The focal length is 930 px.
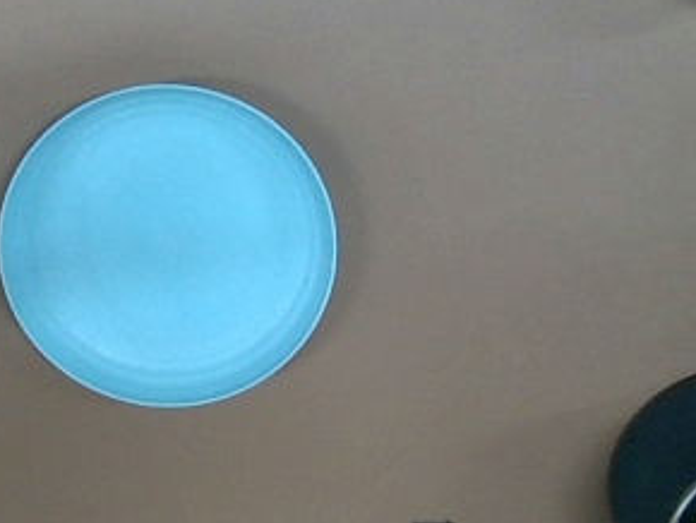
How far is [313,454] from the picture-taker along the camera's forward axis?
61.8 centimetres

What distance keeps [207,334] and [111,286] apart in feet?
0.220

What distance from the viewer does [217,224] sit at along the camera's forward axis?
21.92 inches

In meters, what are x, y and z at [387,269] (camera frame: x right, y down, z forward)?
(0.022, 0.005, 0.584)

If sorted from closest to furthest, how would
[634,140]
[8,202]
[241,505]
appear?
[8,202] < [634,140] < [241,505]

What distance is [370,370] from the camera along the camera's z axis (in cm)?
60.4

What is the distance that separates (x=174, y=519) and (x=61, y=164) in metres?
0.251

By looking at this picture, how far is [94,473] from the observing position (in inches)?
23.62

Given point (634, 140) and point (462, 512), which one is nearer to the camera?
point (634, 140)

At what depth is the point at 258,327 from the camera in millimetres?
581

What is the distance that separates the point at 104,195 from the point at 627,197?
1.035ft

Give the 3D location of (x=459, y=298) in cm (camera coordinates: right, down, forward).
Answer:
(6.7, 2.2, 59.6)

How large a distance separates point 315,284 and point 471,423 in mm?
144

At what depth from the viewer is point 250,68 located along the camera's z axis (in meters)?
0.532

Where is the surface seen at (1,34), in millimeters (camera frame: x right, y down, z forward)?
(-198, -130, 503)

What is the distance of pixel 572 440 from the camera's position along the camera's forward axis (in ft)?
2.098

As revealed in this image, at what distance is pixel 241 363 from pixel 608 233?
238 mm

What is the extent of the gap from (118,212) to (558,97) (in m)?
0.268

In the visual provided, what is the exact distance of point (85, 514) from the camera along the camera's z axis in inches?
23.94

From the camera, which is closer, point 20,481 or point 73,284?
point 73,284

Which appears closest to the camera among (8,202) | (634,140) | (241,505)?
(8,202)

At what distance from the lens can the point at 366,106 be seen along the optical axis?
1.801ft

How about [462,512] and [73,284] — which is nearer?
[73,284]
